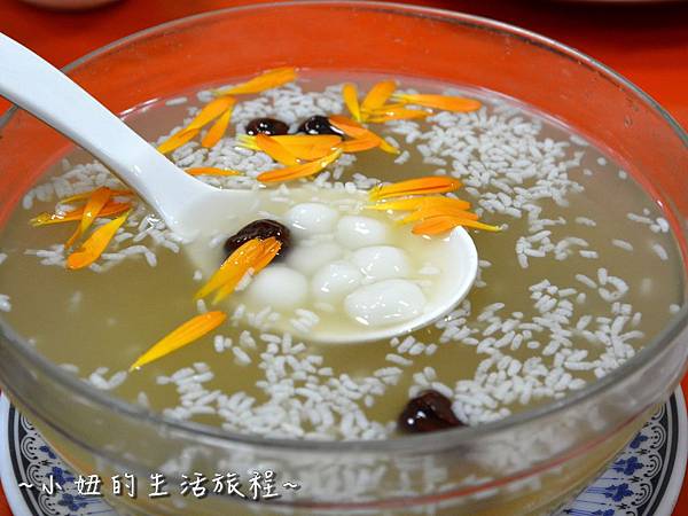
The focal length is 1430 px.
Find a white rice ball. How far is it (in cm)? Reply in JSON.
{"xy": [385, 303], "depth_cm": 41.1}
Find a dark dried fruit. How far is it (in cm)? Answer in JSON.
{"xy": [428, 414], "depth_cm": 37.7}
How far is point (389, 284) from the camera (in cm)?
41.4
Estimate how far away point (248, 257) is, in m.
0.42
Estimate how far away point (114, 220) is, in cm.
44.6
